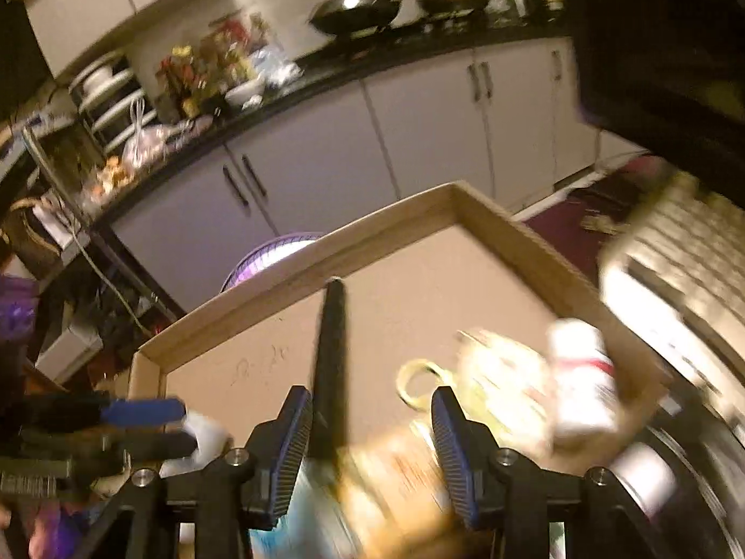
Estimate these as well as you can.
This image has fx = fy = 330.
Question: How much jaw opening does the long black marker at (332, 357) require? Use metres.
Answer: around 0.02 metres

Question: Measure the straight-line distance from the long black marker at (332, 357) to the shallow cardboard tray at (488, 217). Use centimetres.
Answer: around 14 centimetres

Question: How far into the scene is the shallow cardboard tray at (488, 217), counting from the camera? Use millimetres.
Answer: around 215 millimetres

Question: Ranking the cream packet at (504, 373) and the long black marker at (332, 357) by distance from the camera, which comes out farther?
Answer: the long black marker

